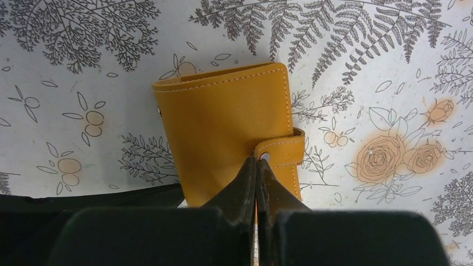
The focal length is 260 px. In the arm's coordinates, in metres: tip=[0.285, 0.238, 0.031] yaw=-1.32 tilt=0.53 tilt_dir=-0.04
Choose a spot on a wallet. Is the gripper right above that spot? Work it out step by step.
Wallet: pixel (224, 107)
Spot straight below the gripper: (254, 155)
Error right in the picture ≈ -0.016 m
Error up in the picture ≈ 0.031 m
Picture right, in the arm's axes = (cos(yaw), sin(yaw)) = (cos(-1.32), sin(-1.32)) = (0.248, -0.969)
Picture up, in the arm's axes = (-sin(yaw), cos(yaw)) = (0.969, 0.248)
Move = error right × picture right + error up × picture up = -0.016 × (0.248, -0.969) + 0.031 × (0.969, 0.248) = (0.026, 0.023) m
Goal = tip + move = (0.285, 0.238) + (0.026, 0.023) = (0.311, 0.261) m
Distance to move = √(0.026² + 0.023²) = 0.035 m
Lined up (within 0.02 m)? 0.035 ≥ 0.02, so no
